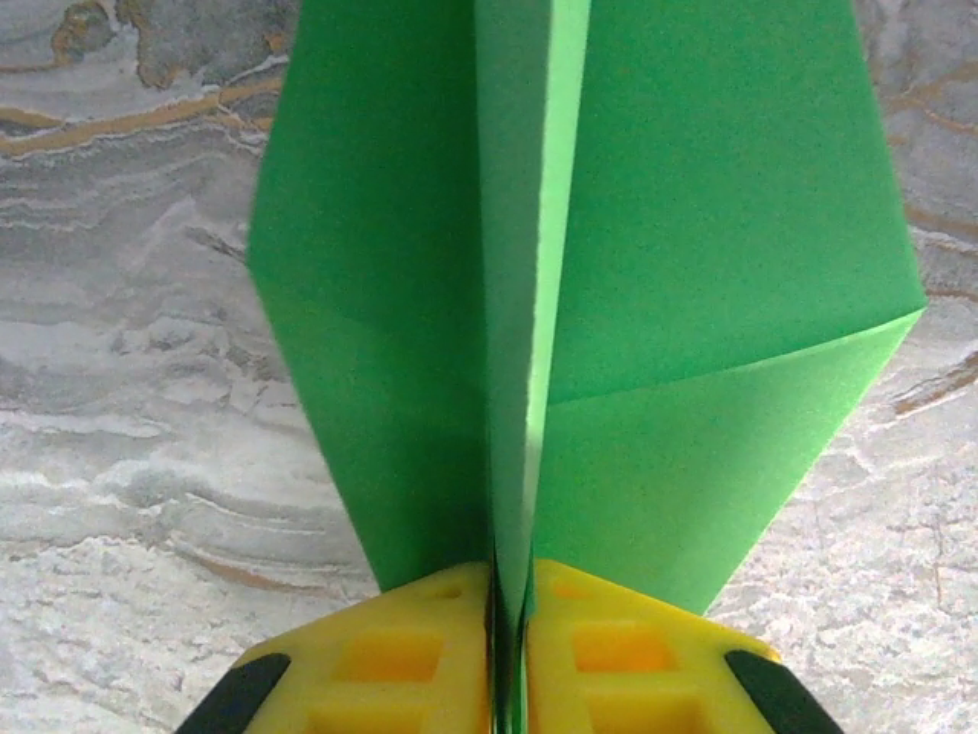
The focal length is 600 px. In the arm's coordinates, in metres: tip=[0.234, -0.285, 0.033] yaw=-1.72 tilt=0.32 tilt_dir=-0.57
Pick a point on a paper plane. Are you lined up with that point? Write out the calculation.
Paper plane: pixel (688, 306)
Where the gripper would land: (491, 542)
Gap right in the image ≈ 0.022 m
Gap up in the image ≈ 0.045 m
Image right, in the arm's axes = (cos(yaw), sin(yaw)) = (cos(-1.72), sin(-1.72)) = (-0.149, -0.989)
Image up, in the arm's axes = (-sin(yaw), cos(yaw)) = (0.989, -0.149)
Move = gap right × image right + gap up × image up = 0.022 × (-0.149, -0.989) + 0.045 × (0.989, -0.149) = (0.041, -0.028) m
Target = tip + move = (0.234, -0.285) + (0.041, -0.028) = (0.275, -0.313) m
Distance to move = √(0.041² + (-0.028)²) = 0.050 m
Lined up (within 0.02 m)? 0.050 ≥ 0.02, so no
